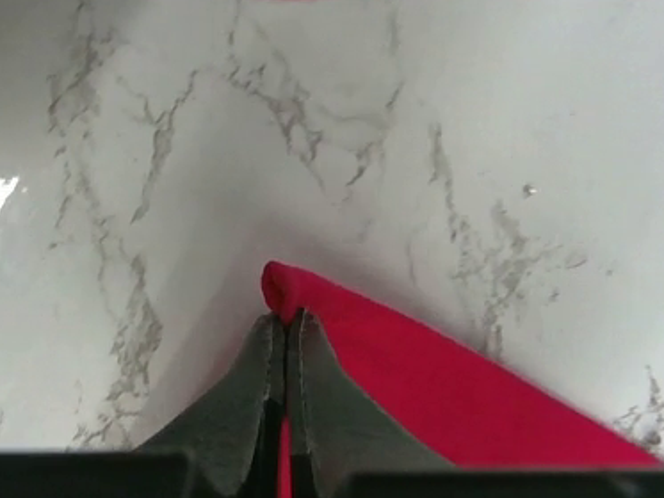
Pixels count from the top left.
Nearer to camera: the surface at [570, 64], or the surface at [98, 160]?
The surface at [98, 160].
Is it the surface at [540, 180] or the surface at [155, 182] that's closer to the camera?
Should be the surface at [155, 182].
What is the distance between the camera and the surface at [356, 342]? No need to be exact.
It's 184 mm away.
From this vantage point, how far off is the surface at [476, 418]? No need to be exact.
About 196 mm from the camera.
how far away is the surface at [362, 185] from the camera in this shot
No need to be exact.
About 178 mm from the camera.
